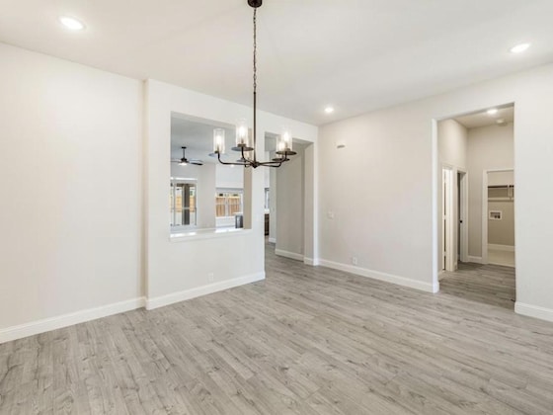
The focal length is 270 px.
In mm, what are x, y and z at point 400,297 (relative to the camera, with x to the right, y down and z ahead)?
(1819, 1323, 3957)

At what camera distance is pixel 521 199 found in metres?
3.30

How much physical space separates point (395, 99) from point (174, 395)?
4.66 meters

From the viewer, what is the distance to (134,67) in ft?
10.9

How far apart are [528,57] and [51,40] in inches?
200

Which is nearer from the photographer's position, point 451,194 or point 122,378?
point 122,378

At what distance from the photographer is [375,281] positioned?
4.78 meters

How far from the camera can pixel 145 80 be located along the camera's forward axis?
367 cm

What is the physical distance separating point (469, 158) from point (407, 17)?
5.19 meters

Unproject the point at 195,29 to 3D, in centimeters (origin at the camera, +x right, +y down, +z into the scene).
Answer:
(-76, -167, 259)

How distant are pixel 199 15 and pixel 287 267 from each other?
181 inches

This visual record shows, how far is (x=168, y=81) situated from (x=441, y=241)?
5272 mm

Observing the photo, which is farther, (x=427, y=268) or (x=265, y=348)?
(x=427, y=268)

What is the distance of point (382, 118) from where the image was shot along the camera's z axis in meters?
4.78

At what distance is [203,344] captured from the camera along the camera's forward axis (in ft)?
9.01

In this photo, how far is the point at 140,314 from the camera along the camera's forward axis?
347cm

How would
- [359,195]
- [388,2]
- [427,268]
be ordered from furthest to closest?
1. [359,195]
2. [427,268]
3. [388,2]

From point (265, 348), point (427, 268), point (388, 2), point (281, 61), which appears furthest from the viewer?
point (427, 268)

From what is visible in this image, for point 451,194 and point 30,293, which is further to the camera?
point 451,194

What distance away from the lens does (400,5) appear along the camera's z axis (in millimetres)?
2220

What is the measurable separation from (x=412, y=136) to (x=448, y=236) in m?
2.40

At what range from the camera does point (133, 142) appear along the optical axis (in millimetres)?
3645

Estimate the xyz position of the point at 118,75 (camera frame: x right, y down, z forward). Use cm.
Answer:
(-198, -166, 352)
